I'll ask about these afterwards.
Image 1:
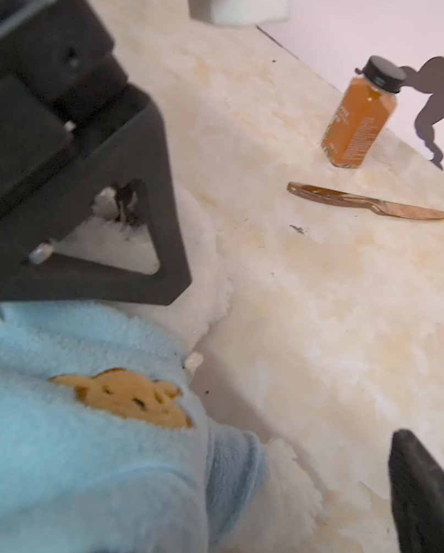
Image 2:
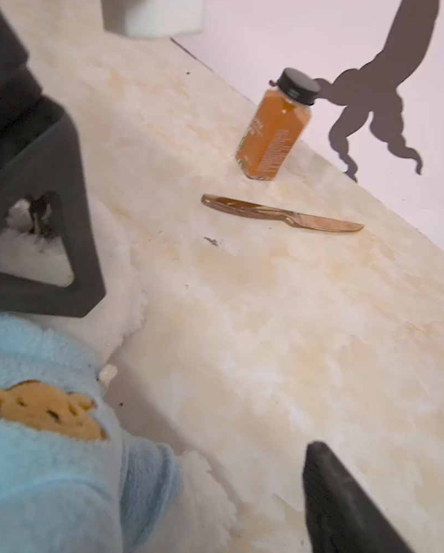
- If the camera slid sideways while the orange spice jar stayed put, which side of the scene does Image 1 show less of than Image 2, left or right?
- Right
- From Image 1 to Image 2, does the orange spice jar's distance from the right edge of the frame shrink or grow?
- Grow
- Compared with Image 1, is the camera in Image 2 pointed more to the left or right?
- Right
